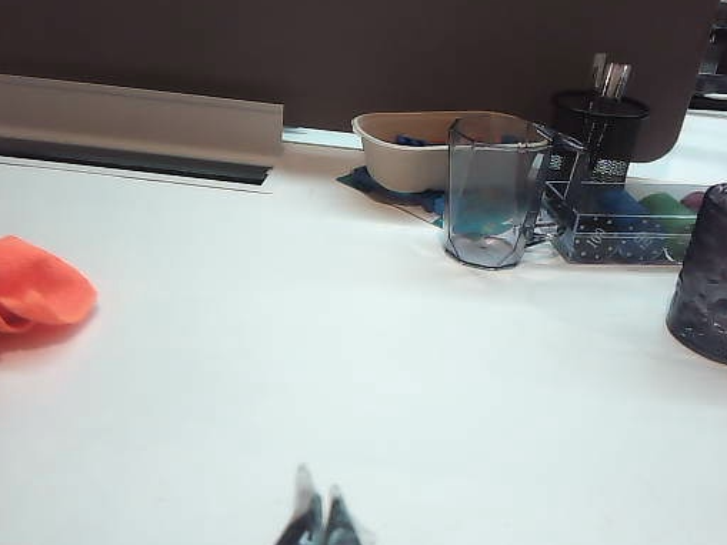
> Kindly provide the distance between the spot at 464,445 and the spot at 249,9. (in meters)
0.506 m
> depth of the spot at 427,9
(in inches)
24.9 in
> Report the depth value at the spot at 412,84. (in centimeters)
67.3 cm
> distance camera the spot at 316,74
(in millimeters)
680 mm
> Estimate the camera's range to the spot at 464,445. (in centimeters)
33.1 cm
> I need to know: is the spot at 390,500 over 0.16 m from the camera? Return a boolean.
true
